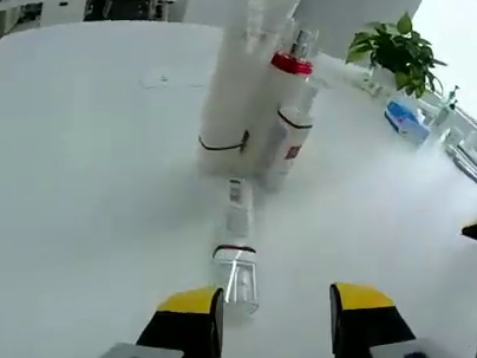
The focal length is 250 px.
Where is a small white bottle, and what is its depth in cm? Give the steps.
Location: (294, 123)
Edge pixels: (273, 128), (303, 142)
Apparent size = √((303 − 273)² + (142 − 128)²) = 33 px
Real size ≈ 3.0 cm
Distance from the camera = focal length × real size / apparent size = 250 × 3.0 / 33 = 22.7 cm
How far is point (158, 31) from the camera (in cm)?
60.8
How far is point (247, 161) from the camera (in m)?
0.262
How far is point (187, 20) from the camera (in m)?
2.082
